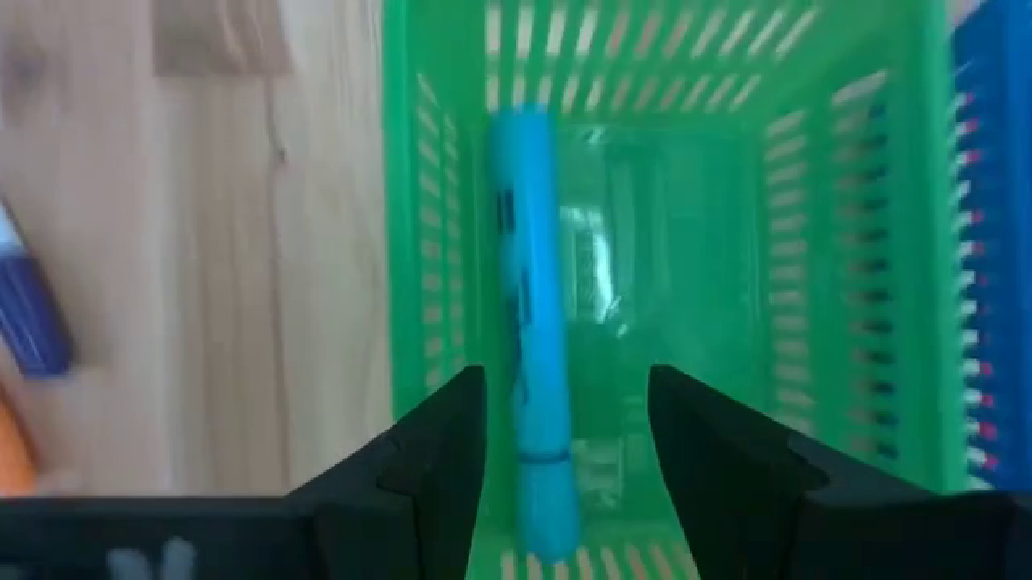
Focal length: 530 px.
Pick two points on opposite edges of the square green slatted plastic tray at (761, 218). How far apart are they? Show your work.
True span: about 11.3 cm
Edges: (392, 289), (958, 289)
Span in the image = 958 - 392 = 566 px
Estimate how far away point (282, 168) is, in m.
0.154
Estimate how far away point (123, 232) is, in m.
0.151
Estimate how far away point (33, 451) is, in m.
0.148
